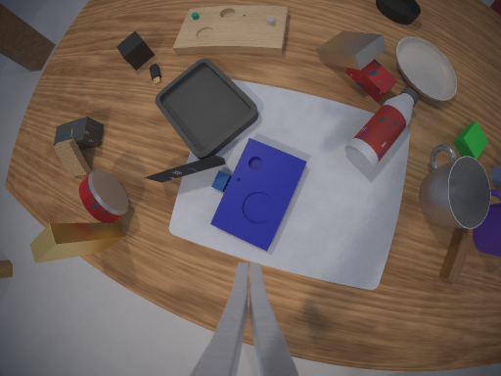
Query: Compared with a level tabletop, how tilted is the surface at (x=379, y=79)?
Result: about 1 degree
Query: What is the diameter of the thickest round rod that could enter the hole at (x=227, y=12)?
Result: about 3.0 cm
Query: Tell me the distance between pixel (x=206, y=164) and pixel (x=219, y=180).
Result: about 2.8 cm
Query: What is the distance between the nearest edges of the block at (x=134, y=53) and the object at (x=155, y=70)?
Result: about 2.7 cm
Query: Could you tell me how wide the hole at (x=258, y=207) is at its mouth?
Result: about 4.2 cm
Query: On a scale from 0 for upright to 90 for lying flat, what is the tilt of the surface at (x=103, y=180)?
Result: about 0 degrees
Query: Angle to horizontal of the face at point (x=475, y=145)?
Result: about 1 degree
